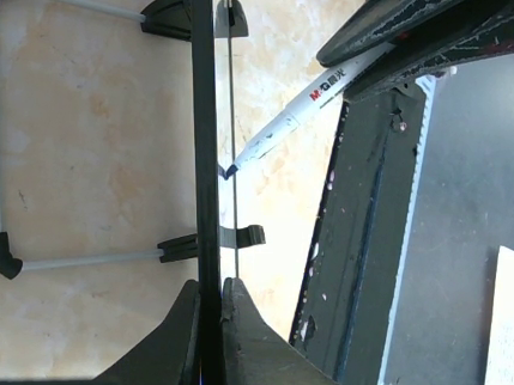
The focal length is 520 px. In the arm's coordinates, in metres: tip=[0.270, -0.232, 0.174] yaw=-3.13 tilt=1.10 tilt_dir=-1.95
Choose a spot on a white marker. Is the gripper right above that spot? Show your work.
White marker: pixel (338, 75)
Spot straight below the gripper: (33, 283)
Offset right in the picture ≈ 0.056 m
Offset up in the picture ≈ 0.077 m
Picture right, in the arm's axes = (cos(yaw), sin(yaw)) = (cos(-3.13), sin(-3.13)) = (-1.000, -0.012)
Picture up, in the arm's axes = (-sin(yaw), cos(yaw)) = (0.012, -1.000)
Move = offset right * picture right + offset up * picture up = 0.056 * (-1.000, -0.012) + 0.077 * (0.012, -1.000) = (-0.055, -0.078) m
Goal = tip + move = (0.270, -0.232) + (-0.055, -0.078) = (0.215, -0.310) m
Distance to move = sqrt((-0.055)^2 + (-0.078)^2) = 0.095 m
Lined up (within 0.02 m)? 0.095 >= 0.02, so no
